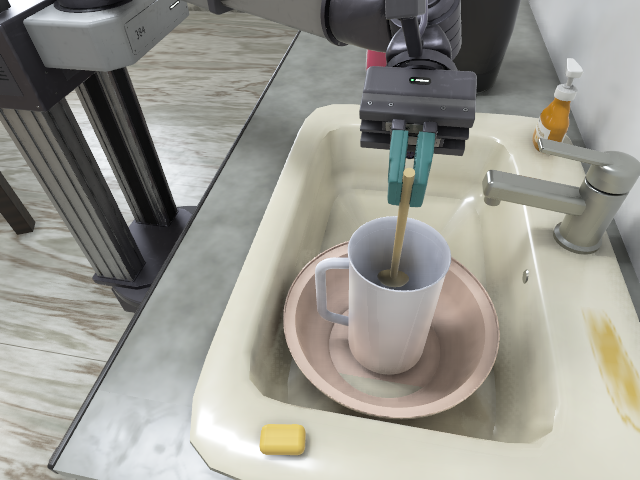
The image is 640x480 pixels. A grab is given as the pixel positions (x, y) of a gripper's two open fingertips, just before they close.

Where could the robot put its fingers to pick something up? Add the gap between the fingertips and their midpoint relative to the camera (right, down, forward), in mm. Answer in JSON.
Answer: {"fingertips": [[281, 468], [284, 418]], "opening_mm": 48, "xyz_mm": [-37, 202, 434]}

